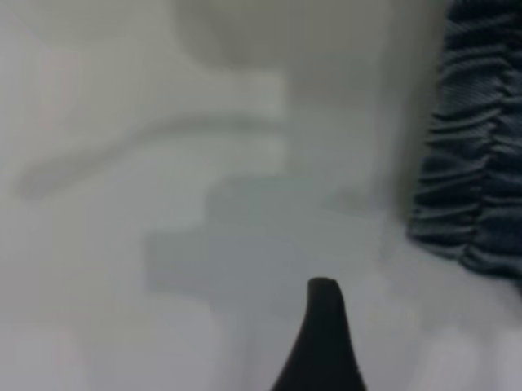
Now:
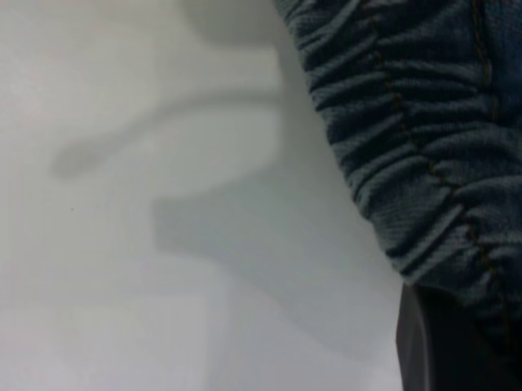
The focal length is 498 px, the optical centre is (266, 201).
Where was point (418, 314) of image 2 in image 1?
on the gripper
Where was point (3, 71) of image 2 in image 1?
out of view
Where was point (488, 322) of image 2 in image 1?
on the gripper
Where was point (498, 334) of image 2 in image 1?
on the gripper
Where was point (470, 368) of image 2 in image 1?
on the gripper
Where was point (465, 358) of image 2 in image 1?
on the gripper
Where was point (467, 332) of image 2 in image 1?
on the gripper
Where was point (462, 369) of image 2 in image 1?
on the gripper
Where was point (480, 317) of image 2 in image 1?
on the gripper
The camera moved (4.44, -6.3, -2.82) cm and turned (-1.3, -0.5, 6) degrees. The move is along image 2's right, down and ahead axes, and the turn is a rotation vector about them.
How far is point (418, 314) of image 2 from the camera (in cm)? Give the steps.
In image 1: it moves with the camera, so can't triangulate
Depth ≈ 11.3 cm
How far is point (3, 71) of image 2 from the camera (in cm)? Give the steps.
In image 1: out of view, so can't triangulate
Depth ≈ 24.7 cm
